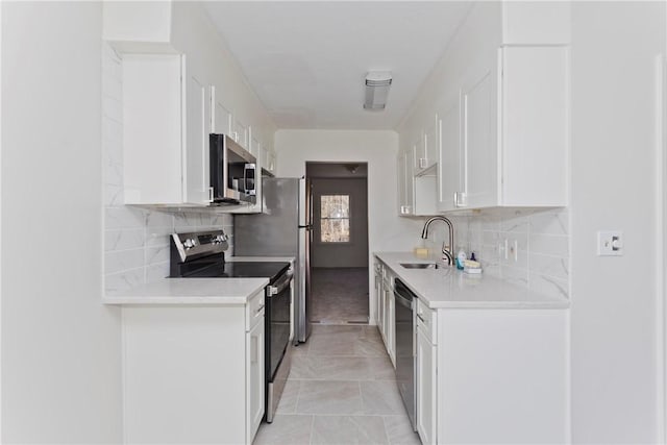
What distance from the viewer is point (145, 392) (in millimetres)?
1741

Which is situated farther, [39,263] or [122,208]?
[122,208]

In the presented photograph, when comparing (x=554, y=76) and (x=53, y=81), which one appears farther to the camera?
(x=554, y=76)

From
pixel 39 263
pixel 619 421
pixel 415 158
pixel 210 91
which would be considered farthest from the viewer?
pixel 415 158

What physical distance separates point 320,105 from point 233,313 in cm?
240

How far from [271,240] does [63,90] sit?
2438 millimetres

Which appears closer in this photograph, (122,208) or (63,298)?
(63,298)

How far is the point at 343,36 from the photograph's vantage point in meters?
2.22

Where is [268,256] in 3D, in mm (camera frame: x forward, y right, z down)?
(3645, -664, 351)

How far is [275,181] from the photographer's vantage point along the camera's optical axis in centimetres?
371

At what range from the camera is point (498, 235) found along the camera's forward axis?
7.71 feet

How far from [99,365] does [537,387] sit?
6.51 feet

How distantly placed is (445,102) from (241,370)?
2.03 metres

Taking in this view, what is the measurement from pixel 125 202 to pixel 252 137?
1514 mm

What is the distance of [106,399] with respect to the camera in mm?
1636

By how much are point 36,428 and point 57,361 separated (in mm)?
226

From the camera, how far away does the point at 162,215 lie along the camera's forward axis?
2184 mm

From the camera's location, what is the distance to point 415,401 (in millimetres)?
1995

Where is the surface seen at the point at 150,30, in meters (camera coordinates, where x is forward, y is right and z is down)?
(1.61, -0.82, -0.86)

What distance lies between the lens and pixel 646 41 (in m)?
1.53

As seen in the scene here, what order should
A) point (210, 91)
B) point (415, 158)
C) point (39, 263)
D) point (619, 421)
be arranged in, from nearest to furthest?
point (39, 263) → point (619, 421) → point (210, 91) → point (415, 158)

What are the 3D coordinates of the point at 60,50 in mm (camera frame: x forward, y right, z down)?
(1380, -1052, -664)

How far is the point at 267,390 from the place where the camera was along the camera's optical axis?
85.9 inches
